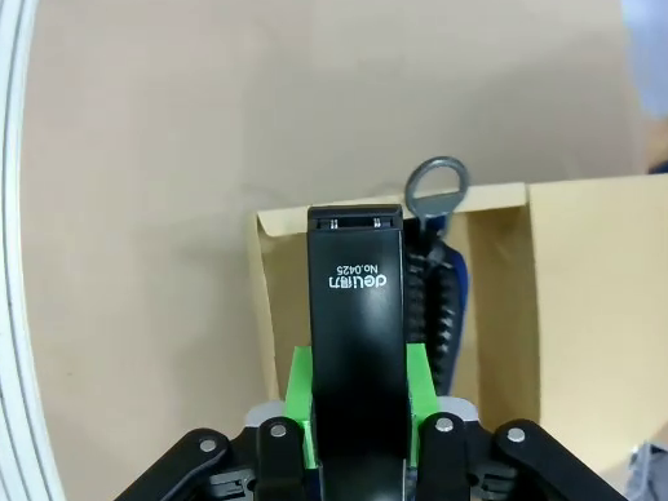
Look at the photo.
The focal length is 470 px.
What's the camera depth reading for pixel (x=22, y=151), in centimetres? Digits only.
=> 29.2
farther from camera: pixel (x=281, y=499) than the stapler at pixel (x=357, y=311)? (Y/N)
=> N
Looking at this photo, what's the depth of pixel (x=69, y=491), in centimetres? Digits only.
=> 30.7
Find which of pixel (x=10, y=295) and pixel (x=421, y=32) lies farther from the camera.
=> pixel (x=421, y=32)
